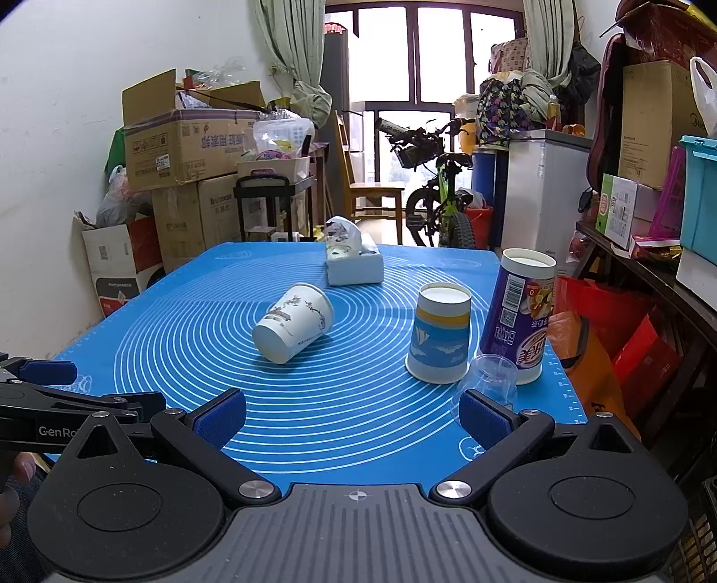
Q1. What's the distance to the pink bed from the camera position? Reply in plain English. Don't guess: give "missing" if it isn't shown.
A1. missing

Q2. Please tell me the depth of the blue-and-white paper cup located at <442, 340> as seen from the camera. Reply in plain English. Don't guess: give "missing" if it isn't shown.
A2. Maybe 28.6 cm.

Q3. the depth at the spot at pixel <190, 195>? Reply in plain English.
A3. Its depth is about 84.3 cm.

Q4. What's the distance to the purple tall cup from the camera position? Reply in plain English. Don't guess: give "missing" if it isn't shown.
A4. About 27.0 cm.

Q5. Locate the tissue box and estimate the distance from the camera (centimeters). Don't guess: give "missing" if it isn't shown.
A5. <354, 263>, 49.2 cm

